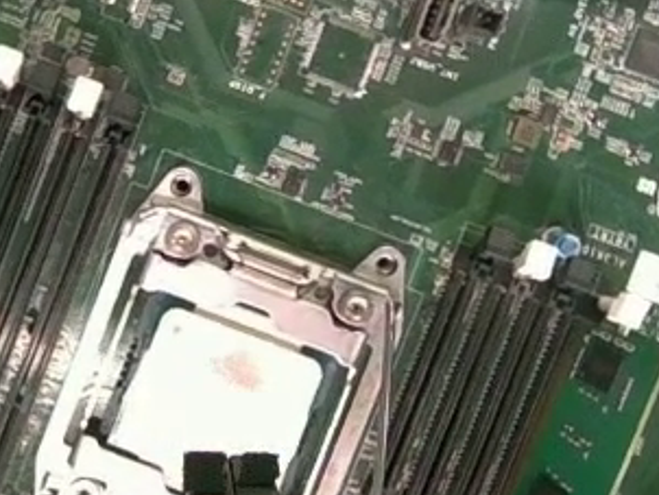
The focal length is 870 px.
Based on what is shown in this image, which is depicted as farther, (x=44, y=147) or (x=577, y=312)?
(x=577, y=312)

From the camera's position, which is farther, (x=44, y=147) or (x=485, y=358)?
(x=485, y=358)

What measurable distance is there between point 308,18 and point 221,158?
0.042 meters

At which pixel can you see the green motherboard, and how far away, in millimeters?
(361, 62), 222 millimeters

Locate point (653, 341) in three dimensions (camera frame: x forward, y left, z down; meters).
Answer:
(0.210, -0.071, 0.020)

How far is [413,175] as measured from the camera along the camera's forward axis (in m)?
0.227

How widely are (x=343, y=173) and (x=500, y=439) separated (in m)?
0.078

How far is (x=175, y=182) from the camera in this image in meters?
0.219

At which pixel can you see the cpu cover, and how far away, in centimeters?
[343, 291], 22.2 centimeters

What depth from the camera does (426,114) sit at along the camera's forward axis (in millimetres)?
226

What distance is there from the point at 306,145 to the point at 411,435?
78 millimetres

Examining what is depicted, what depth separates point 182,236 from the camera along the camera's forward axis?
214 millimetres

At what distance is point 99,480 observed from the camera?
8.62 inches

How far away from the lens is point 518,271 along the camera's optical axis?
0.218 m

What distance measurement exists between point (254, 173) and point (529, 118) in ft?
0.232

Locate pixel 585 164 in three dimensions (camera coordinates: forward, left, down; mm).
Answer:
(234, -65, -22)

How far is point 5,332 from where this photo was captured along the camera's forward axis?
0.702 feet

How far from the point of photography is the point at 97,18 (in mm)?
210
